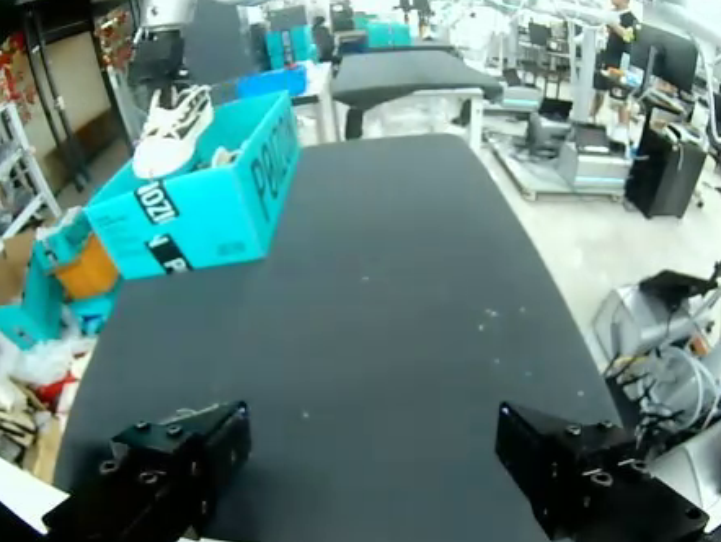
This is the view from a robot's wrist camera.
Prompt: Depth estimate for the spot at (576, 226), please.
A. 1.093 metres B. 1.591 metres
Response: B

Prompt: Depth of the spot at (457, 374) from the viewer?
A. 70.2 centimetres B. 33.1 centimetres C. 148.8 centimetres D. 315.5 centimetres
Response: B

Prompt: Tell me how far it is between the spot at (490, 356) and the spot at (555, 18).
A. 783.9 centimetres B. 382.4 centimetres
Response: B

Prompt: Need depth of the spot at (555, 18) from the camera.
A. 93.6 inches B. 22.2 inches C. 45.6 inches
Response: A

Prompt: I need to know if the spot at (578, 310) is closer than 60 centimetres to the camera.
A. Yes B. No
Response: B

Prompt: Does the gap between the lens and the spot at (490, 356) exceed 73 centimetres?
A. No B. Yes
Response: A

